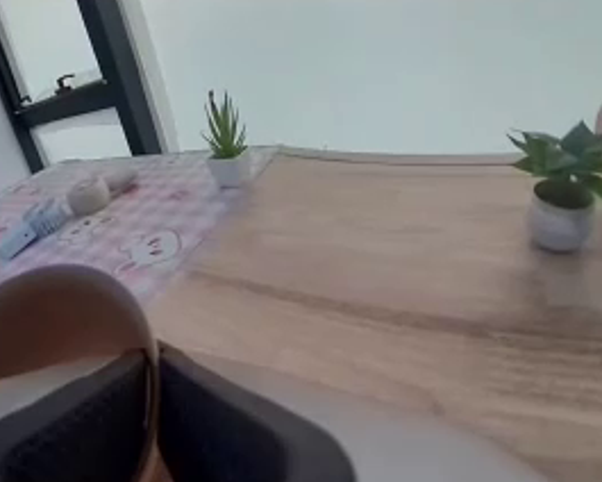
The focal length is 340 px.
farther from camera (the point at (98, 226) vs the held bowl at pixel (19, 326)): The point at (98, 226)
closest between the point at (341, 187) and the point at (410, 23): The point at (341, 187)
the point at (60, 385) camera distance: 0.072 m
the point at (169, 128) camera distance: 1.060 m
the point at (39, 408) range from camera: 0.060 m
